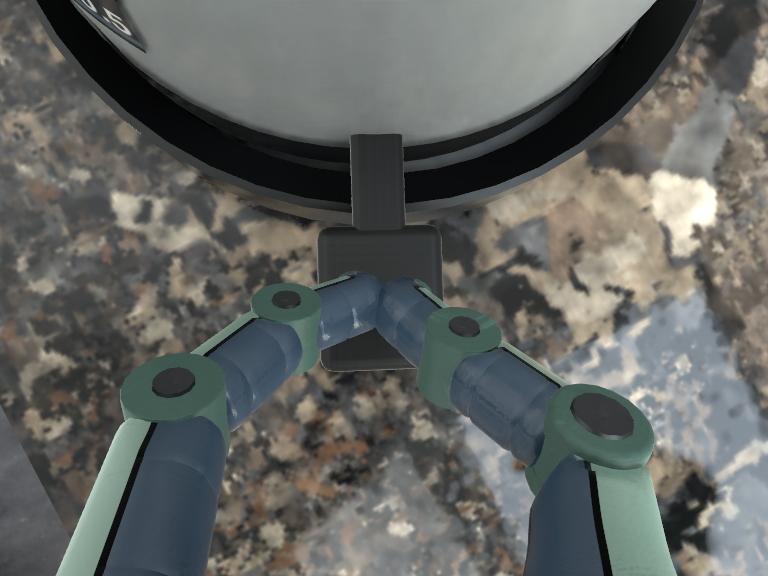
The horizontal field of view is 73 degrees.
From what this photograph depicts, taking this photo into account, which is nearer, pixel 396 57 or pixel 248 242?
pixel 396 57

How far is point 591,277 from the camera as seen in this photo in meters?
0.149

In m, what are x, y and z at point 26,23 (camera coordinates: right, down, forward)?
(-0.097, -0.072, 0.140)

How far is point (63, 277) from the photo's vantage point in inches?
5.51

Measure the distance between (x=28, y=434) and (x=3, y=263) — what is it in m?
0.047

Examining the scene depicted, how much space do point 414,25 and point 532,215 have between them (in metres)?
0.089

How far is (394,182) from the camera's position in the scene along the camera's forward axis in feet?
0.345

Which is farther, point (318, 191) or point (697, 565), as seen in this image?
point (697, 565)

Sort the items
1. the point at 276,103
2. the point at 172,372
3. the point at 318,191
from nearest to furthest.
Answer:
the point at 172,372 < the point at 276,103 < the point at 318,191

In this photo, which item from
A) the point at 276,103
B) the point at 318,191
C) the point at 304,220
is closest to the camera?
the point at 276,103

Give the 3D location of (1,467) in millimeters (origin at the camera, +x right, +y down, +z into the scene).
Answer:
(-748, 351, 1006)

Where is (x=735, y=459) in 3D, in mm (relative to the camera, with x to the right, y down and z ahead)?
(103, 50, 151)

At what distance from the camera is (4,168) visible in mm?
139

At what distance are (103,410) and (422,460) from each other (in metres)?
0.089

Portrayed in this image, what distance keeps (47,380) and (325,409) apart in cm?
7.5

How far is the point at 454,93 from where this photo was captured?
91 millimetres

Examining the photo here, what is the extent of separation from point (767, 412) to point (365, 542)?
0.123 metres

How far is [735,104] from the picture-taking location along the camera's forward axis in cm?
15.3

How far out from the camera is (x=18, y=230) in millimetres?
139

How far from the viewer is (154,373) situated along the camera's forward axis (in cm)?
6.2

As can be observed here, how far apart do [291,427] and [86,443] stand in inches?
2.17

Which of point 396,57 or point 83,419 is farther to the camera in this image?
point 83,419

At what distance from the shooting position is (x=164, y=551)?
4.4cm
